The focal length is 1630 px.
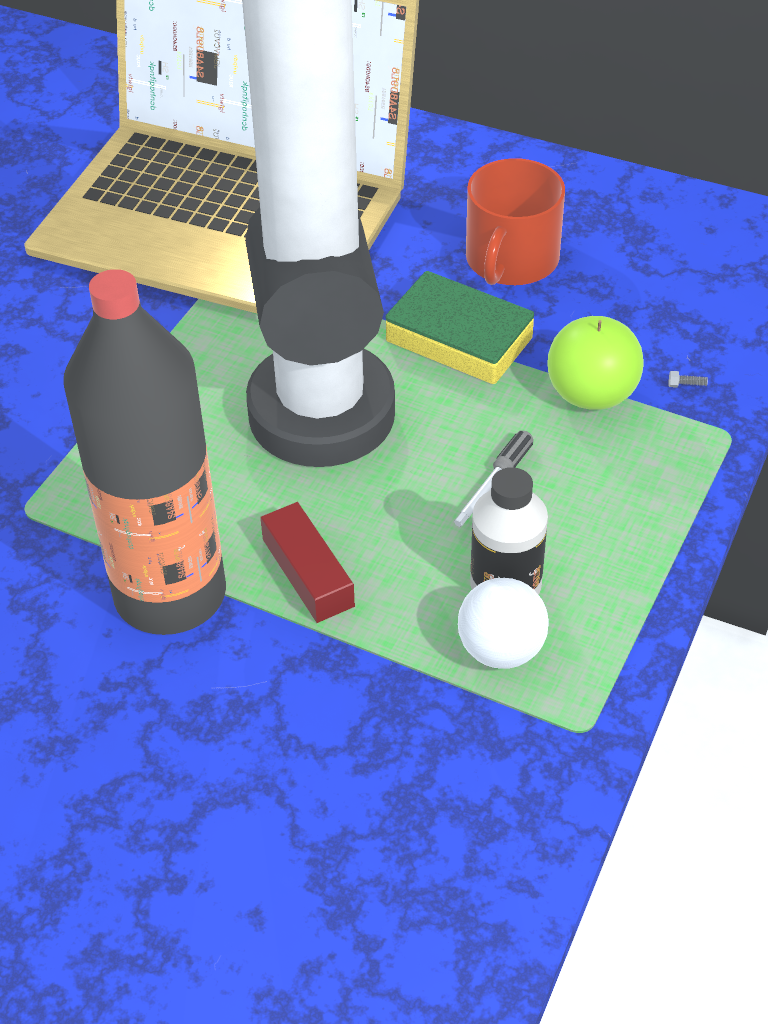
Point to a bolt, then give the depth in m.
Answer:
(685, 379), 1.401 m

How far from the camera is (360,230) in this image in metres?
1.269

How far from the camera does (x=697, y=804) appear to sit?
2017 mm

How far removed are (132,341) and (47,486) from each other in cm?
32.8

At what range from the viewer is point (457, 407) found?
54.78 inches

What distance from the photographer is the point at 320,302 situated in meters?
1.223

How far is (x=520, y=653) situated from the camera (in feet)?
3.850

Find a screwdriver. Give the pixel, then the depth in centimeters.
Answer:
(501, 461), 132.7 centimeters

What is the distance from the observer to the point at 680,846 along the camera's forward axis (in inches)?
77.90

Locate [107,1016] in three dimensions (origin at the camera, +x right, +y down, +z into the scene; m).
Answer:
(-0.177, 0.323, 1.041)

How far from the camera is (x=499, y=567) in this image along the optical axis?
121.0cm

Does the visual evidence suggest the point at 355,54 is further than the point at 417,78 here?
No

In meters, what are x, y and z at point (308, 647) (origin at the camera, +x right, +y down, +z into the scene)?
(-0.057, 0.102, 1.230)

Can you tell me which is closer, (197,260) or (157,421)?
(157,421)

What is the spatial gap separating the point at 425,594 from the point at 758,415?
34.4 centimetres

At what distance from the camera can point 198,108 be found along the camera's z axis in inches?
63.09

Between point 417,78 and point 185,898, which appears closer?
point 185,898

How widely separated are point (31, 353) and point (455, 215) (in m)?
0.425

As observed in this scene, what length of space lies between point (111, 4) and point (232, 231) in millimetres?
503
